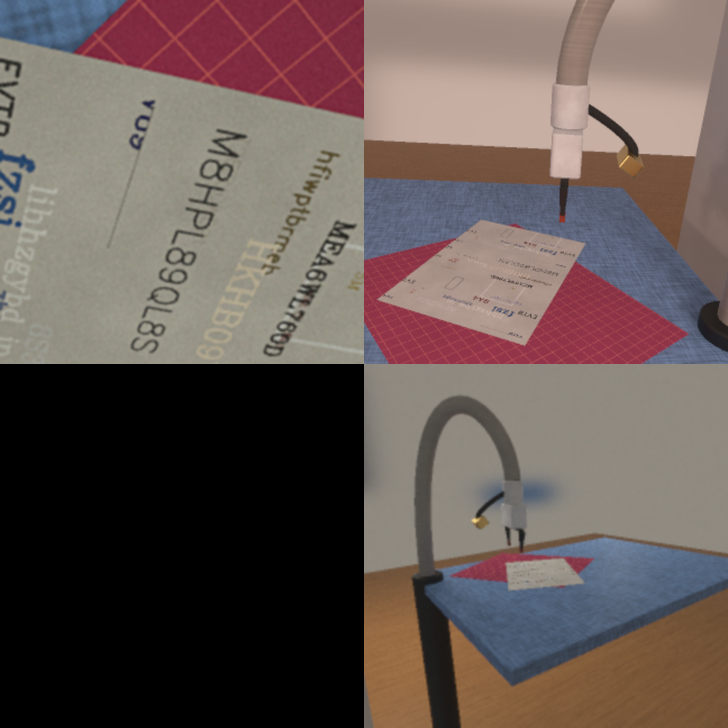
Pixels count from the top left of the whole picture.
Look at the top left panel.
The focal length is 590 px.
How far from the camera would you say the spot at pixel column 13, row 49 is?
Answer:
It's 16.6 cm away.
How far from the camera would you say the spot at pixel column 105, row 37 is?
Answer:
It's 17.0 cm away.
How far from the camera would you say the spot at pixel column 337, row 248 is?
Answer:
It's 22.2 cm away.
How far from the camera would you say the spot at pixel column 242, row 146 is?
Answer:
It's 19.5 cm away.
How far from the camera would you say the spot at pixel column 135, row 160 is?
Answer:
It's 19.1 cm away.
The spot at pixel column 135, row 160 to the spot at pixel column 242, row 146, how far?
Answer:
~3.4 cm
